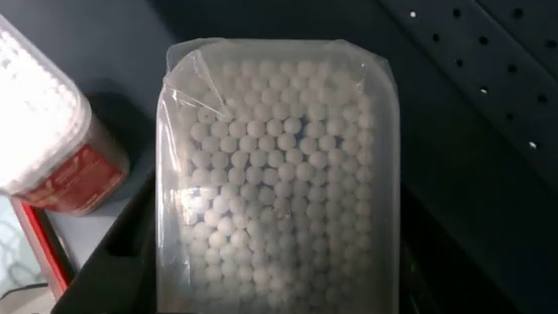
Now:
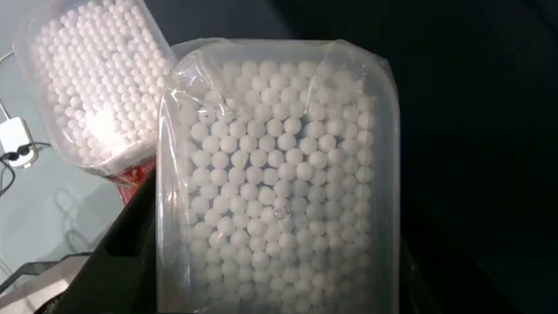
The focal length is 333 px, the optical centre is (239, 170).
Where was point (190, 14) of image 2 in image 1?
[88, 37]
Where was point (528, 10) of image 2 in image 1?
[381, 21]
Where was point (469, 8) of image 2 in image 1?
[337, 20]
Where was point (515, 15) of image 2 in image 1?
[372, 26]
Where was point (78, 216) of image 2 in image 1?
[20, 248]
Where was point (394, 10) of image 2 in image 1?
[276, 24]
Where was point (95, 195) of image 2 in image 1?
hidden
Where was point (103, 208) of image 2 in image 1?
hidden
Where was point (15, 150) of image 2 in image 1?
out of view
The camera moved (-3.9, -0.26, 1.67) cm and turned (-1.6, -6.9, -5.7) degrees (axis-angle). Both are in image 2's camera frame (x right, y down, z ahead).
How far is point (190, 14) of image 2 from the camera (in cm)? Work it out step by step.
Match in image 1: (88, 37)
Lens distortion: small
With the camera's turn undone = (88, 37) rotated by (1.6, 6.9, 5.7) degrees = (146, 20)
Shift in x = 146 − 190 = -44 px
Pixels from centre = 146 − 239 = -93 px
Depth = (focal length × move right − pixels from centre × move ahead) ÷ shift = (333 × (-3.9) − (-93) × 1.67) ÷ (-44) = (-1298.7 − (-155.31)) ÷ (-44) = -1143.39 ÷ (-44) = 26.0 cm
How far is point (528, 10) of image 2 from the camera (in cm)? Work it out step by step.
Match in image 1: (381, 21)
Lens distortion: small
With the camera's turn undone = (381, 21) rotated by (1.6, 6.9, 5.7) degrees = (450, 18)
Shift in x = 450 − 528 = -78 px
Pixels from centre = 450 − 239 = 211 px
Depth = (focal length × move right − pixels from centre × move ahead) ÷ shift = (333 × (-3.9) − 211 × 1.67) ÷ (-78) = (-1298.7 − 352.37) ÷ (-78) = -1651.07 ÷ (-78) = 21.2 cm
